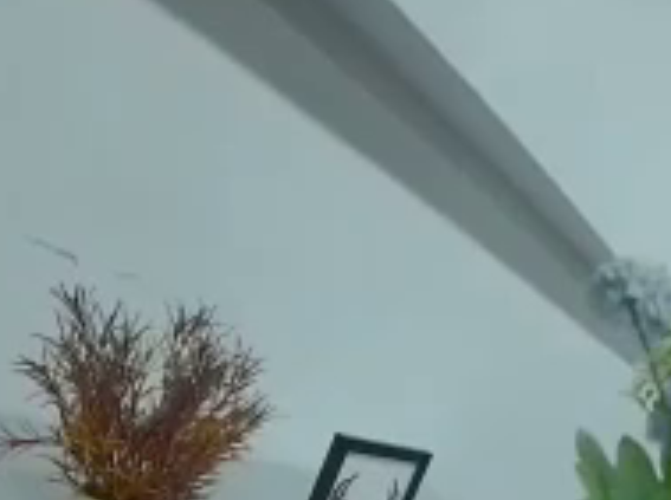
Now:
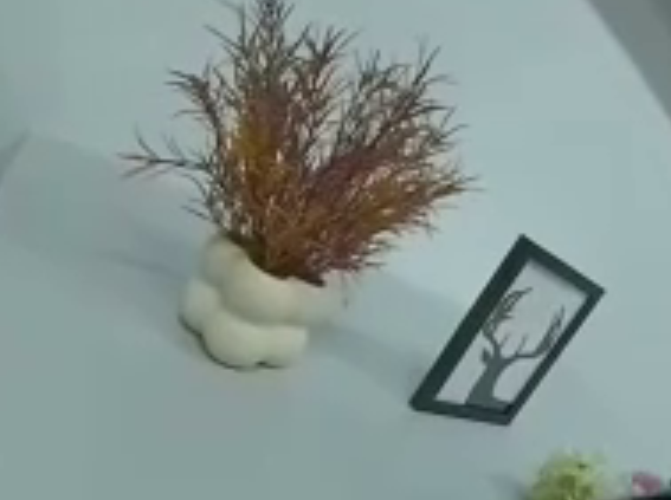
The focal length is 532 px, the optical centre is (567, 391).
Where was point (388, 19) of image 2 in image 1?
[208, 238]
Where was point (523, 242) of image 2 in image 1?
[339, 439]
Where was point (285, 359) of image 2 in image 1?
out of view
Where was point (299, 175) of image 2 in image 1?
[130, 443]
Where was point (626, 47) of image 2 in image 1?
[437, 208]
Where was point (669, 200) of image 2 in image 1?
[514, 327]
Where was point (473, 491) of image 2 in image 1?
out of view
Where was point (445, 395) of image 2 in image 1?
out of view
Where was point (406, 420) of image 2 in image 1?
out of view
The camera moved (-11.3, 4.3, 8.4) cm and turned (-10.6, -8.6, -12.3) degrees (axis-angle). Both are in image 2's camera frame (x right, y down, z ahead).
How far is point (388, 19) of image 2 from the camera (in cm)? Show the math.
Match in image 1: (208, 238)
Lens distortion: too large to triangulate
Depth ≈ 59.5 cm
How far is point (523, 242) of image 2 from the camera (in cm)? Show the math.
Match in image 1: (339, 439)
Lens distortion: too large to triangulate
Depth ≈ 48.3 cm
